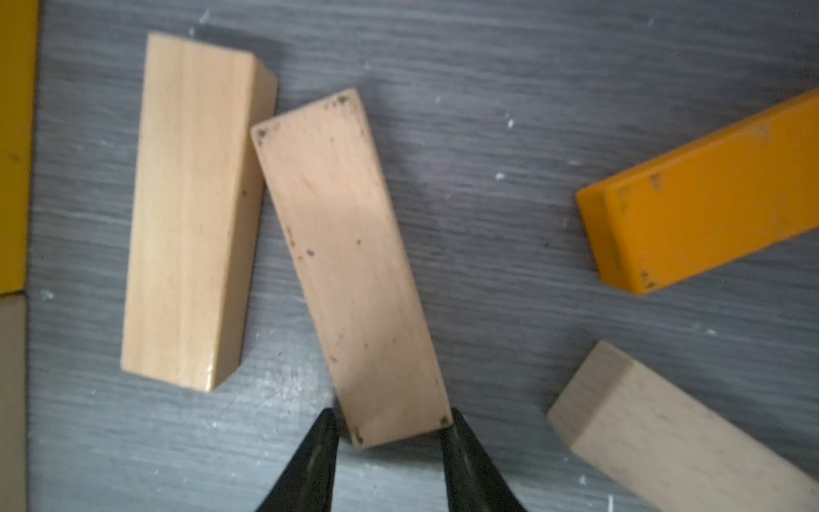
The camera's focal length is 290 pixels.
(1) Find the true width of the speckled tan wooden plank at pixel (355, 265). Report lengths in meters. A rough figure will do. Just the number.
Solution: 0.03
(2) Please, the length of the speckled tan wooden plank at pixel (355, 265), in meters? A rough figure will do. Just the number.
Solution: 0.09
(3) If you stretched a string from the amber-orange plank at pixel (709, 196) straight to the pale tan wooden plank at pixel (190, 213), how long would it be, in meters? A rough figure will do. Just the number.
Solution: 0.13
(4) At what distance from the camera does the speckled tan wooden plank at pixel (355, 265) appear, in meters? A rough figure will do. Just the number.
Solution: 0.08
